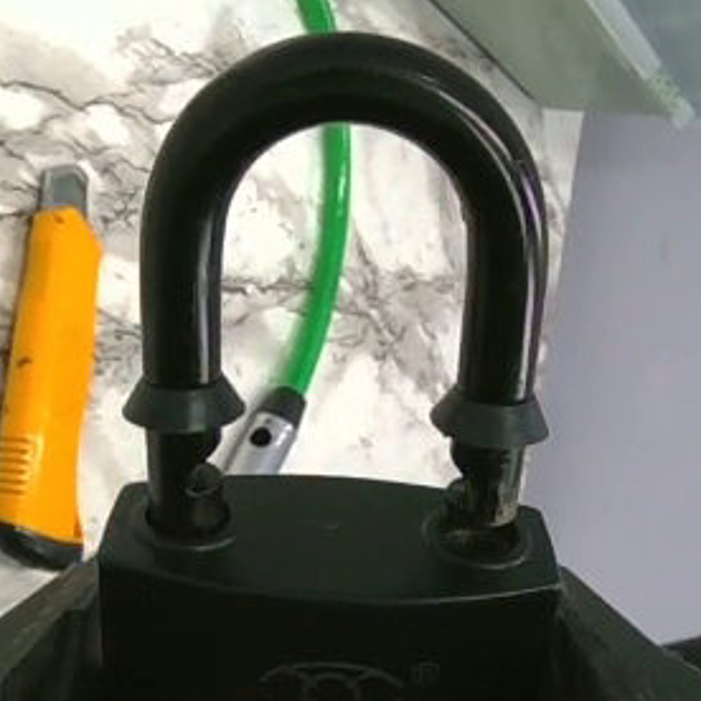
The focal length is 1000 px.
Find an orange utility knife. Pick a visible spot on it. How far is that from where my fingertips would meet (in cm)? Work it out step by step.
Where the fingertips would meet: pixel (321, 583), depth ≈ 14.9 cm
Orange utility knife: pixel (34, 514), depth ≈ 33.6 cm
Ahead = object depth − fingertip depth = 33.6 − 14.9 = 18.7 cm
Right of the fingertips ≈ -10.6 cm
Down from the fingertips ≈ 0.1 cm
Distance = √(ahead² + right² + down²) = √(18.7² + (-10.6)² + 0.1²) = 21.5 cm
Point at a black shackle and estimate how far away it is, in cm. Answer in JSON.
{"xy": [303, 82], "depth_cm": 9.2}
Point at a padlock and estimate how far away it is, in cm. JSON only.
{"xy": [326, 646], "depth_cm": 11.0}
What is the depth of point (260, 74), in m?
0.093
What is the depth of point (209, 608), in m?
0.110
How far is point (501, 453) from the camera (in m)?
0.110
